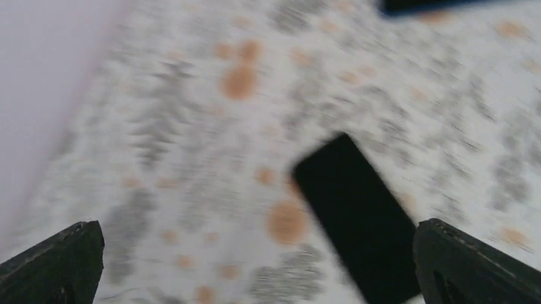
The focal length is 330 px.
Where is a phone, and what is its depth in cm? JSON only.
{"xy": [369, 227], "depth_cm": 28.8}
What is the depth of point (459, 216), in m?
0.262
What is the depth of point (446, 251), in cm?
7.8
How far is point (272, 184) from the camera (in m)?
0.341
